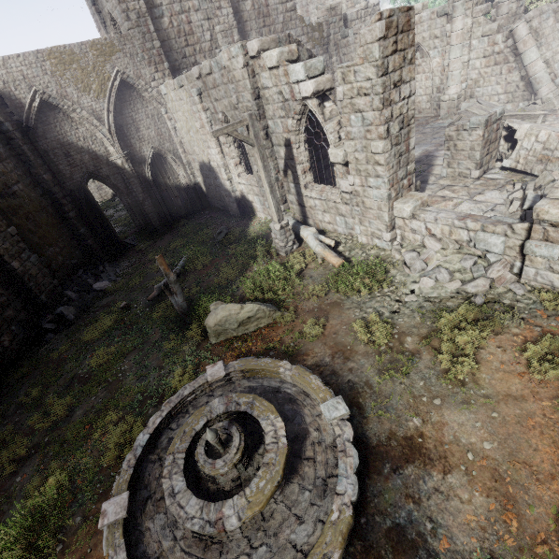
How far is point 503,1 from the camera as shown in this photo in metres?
18.0

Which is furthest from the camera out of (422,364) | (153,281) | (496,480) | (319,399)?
(153,281)

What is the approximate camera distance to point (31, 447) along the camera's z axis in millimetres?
7277

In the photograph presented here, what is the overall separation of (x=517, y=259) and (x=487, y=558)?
580 cm

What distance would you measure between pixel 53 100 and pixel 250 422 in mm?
17801

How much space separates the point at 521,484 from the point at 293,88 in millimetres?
10657

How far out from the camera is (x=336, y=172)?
9836 mm

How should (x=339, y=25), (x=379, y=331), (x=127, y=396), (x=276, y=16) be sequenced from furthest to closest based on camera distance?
1. (x=339, y=25)
2. (x=276, y=16)
3. (x=127, y=396)
4. (x=379, y=331)

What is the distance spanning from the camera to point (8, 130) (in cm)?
1348

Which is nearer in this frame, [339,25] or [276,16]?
[276,16]

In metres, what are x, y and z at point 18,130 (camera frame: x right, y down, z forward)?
(-12.04, -6.86, 13.94)

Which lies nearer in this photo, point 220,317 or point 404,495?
point 404,495

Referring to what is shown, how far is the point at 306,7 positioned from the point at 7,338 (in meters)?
35.5

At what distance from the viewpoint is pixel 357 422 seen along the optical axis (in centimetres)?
524

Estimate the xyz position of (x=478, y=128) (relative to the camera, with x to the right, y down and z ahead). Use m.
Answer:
(6.74, -5.11, 10.16)

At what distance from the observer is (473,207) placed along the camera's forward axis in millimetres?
9576

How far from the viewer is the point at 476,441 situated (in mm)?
4498

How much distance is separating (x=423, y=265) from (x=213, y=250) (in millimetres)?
9379

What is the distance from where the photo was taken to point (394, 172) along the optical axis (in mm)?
8189

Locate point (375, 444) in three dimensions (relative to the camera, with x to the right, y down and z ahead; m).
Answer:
(1.57, 2.71, 4.86)

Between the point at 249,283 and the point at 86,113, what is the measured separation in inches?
541

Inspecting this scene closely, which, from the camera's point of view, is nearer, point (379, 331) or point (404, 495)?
point (404, 495)

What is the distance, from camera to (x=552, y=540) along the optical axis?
3.50m
